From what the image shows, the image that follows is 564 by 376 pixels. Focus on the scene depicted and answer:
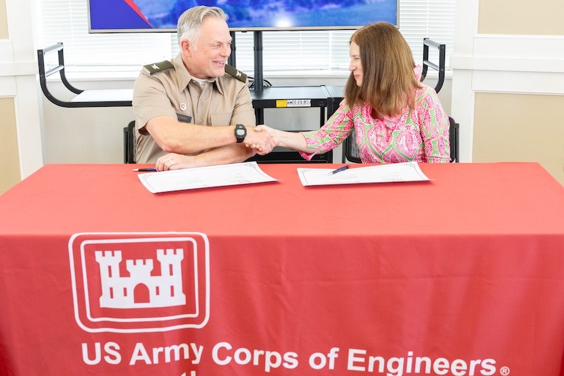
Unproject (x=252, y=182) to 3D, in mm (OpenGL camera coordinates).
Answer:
(-79, 15, -1826)

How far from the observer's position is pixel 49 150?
3.61 m

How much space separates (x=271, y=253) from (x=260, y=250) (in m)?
0.02

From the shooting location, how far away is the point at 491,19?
124 inches

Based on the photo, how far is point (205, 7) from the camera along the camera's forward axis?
237 cm

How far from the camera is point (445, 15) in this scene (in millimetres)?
3621

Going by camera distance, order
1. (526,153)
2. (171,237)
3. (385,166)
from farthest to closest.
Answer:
(526,153) → (385,166) → (171,237)

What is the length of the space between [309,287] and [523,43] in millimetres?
2140

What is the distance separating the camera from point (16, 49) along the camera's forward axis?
129 inches

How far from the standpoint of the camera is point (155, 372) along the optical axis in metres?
1.54

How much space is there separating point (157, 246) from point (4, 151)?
2243 mm

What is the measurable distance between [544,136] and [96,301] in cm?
244

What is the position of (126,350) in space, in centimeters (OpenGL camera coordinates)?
(-35, -37, -153)

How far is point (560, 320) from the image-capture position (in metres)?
1.48

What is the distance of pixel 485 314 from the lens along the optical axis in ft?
4.86

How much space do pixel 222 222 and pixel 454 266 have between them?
521 millimetres

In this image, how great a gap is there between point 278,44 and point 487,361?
8.36ft

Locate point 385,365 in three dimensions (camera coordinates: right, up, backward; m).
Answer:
(0.24, -0.40, -1.52)

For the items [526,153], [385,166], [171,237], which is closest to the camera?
[171,237]

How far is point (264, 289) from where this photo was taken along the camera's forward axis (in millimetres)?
1497

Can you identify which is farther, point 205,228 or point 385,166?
point 385,166

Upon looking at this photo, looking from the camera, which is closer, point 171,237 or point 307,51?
point 171,237
